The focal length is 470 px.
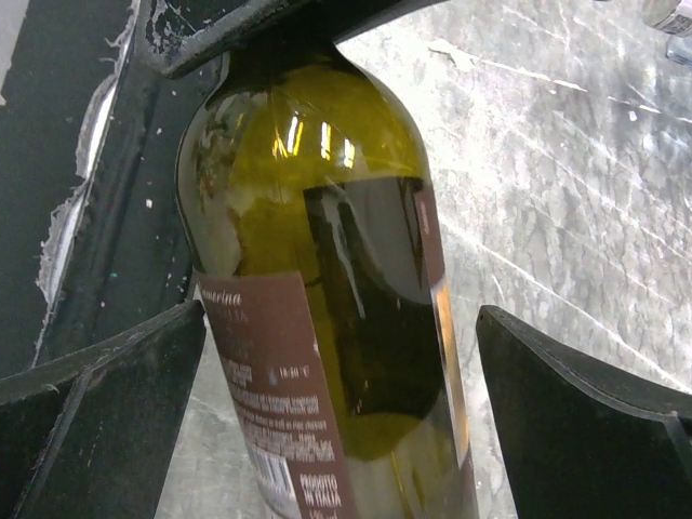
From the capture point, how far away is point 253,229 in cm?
11.7

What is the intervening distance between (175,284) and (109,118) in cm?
9.8

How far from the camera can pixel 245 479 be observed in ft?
0.815

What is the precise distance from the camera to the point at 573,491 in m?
0.081

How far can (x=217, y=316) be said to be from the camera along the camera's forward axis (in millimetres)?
127

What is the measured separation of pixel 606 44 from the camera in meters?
0.319

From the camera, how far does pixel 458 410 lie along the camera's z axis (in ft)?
0.479

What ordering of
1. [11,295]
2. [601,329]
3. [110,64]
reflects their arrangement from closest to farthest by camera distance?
[11,295] < [110,64] < [601,329]

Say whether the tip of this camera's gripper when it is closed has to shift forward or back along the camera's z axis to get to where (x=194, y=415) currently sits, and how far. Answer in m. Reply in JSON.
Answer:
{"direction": "forward", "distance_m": 0.099}

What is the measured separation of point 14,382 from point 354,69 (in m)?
0.108

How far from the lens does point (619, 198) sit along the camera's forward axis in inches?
12.01

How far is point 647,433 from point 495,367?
68 millimetres

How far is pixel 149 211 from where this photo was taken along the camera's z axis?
0.257 meters

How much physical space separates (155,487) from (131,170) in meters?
0.189

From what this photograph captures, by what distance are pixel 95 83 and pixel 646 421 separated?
11.38 inches

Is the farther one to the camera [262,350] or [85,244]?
[85,244]

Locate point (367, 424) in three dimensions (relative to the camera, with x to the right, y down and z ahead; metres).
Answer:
(0.006, 0.044, 0.125)

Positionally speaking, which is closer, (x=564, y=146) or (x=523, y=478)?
(x=523, y=478)

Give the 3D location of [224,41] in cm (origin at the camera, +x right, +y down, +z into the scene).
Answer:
(-2.9, -5.2, 11.2)

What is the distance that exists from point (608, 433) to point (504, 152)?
9.96 inches

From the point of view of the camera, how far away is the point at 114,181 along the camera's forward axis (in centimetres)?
25.5

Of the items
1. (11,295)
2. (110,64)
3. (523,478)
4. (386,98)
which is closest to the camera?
(523,478)

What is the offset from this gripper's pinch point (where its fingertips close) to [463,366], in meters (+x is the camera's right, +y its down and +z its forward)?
(0.072, 0.045, 0.126)

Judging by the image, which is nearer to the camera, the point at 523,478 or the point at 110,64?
the point at 523,478

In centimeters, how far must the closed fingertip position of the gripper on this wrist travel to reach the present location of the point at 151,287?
14.4

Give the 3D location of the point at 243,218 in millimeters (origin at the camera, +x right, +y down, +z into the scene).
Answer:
(-26, -10, 118)

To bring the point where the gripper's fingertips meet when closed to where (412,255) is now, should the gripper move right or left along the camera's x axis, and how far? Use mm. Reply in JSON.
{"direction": "right", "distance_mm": 20}
